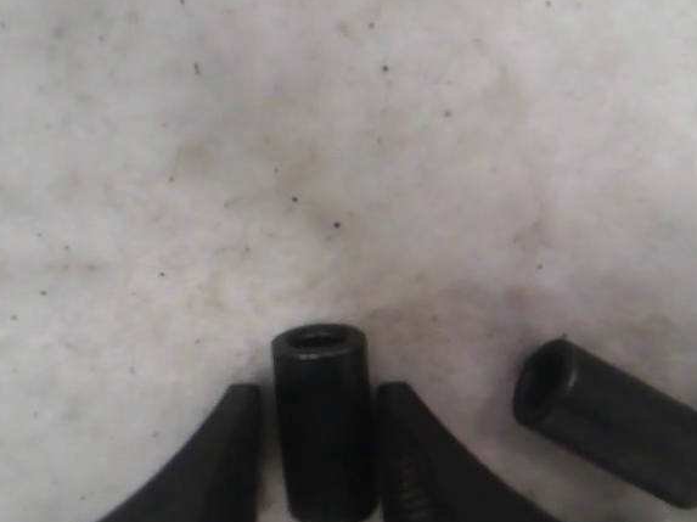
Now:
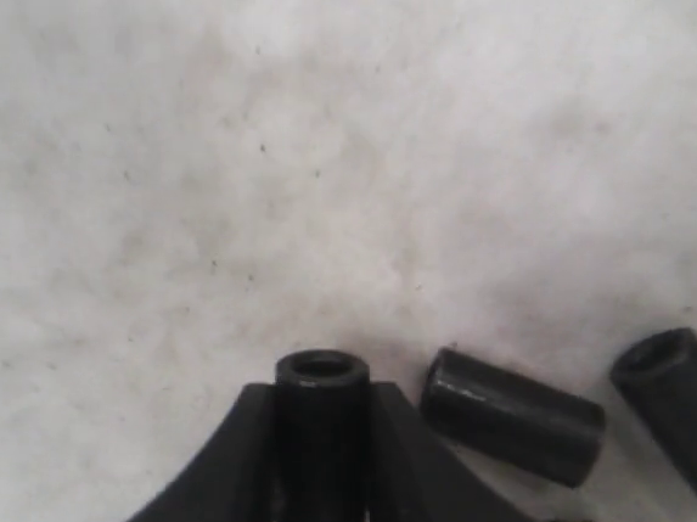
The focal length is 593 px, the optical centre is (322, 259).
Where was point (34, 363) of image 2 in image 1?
[21, 287]
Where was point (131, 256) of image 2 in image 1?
[184, 171]
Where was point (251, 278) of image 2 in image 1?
[335, 225]
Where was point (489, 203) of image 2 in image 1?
[638, 185]
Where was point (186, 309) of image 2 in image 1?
[244, 250]
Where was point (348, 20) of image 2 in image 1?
out of view
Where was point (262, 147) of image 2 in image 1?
[384, 67]
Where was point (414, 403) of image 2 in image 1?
[502, 397]
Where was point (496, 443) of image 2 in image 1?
[612, 456]
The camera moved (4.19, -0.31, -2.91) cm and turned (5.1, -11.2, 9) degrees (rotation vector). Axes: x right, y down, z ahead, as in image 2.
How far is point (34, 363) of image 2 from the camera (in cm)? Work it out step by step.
Same point in image 1: (21, 287)
Lens distortion: small
Corrected for the turn = (21, 287) rotated by (-5.1, 11.2, -9) degrees = (164, 371)
Shift in x = 164 - 34 = 130 px
Pixels from centre = 164 - 322 = -158 px
Depth = (focal length * move right - pixels from centre * move ahead) / shift = (593 * 4.19 - (-158) * (-2.91)) / 130 = (2484.67 - 459.78) / 130 = 2024.89 / 130 = 15.6 cm
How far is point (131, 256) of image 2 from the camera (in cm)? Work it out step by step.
Same point in image 1: (184, 171)
Lens distortion: small
Corrected for the turn = (184, 171) rotated by (-5.1, 11.2, -9) degrees = (295, 239)
Shift in x = 295 - 131 = 164 px
Pixels from centre = 295 - 322 = -27 px
Depth = (focal length * move right - pixels from centre * move ahead) / shift = (593 * 4.19 - (-27) * (-2.91)) / 164 = (2484.67 - 78.57) / 164 = 2406.1 / 164 = 14.7 cm
